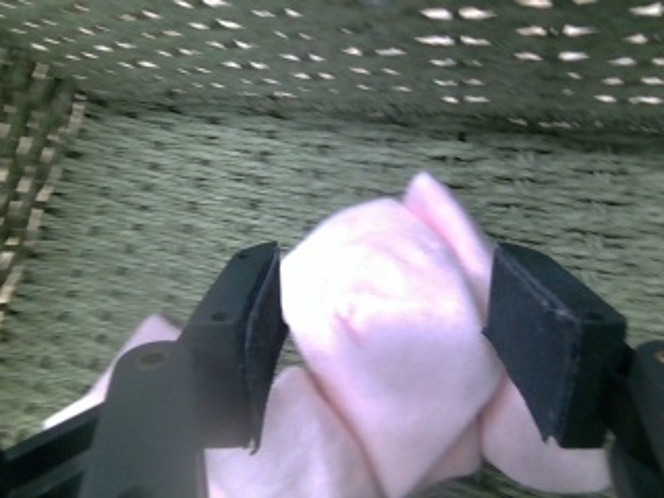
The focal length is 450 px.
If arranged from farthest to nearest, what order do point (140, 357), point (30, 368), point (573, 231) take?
point (30, 368) → point (573, 231) → point (140, 357)

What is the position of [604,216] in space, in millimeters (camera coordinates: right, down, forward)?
(86, -10, 139)

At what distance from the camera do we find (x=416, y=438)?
11.9cm

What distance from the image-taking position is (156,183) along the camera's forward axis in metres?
0.201

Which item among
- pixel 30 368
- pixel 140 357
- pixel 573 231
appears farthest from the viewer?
pixel 30 368

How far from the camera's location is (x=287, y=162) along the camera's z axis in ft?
0.595

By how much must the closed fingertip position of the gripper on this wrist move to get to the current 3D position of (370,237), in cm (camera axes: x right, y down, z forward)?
(-0.1, -1.1, 1.5)

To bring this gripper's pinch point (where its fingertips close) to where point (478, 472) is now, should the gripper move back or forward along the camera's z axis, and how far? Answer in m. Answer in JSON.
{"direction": "forward", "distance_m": 0.021}

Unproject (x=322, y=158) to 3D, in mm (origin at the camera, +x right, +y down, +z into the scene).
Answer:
(-4, -35, 176)

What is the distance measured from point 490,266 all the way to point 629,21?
0.067 metres

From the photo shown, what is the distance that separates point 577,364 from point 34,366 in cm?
21.5

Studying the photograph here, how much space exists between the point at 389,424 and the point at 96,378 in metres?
0.130

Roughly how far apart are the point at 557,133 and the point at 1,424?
0.251 metres

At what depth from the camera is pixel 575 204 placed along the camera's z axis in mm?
144

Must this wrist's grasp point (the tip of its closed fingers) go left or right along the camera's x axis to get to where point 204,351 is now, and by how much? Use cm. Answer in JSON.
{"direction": "left", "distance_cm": 3.2}

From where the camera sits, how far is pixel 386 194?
0.542ft

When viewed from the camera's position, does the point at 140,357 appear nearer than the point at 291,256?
Yes

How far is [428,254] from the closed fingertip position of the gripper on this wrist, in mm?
16

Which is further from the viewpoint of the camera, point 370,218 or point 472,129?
point 472,129

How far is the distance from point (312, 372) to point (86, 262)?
0.130 meters

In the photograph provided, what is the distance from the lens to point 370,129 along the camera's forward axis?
0.566 ft

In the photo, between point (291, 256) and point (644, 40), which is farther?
point (291, 256)

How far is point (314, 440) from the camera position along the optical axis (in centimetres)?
11.7

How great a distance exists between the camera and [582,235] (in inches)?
5.55

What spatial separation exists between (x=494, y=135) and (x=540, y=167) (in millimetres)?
19

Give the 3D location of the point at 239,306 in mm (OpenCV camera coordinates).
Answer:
(-16, 10, 77)

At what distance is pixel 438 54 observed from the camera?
13.4 centimetres
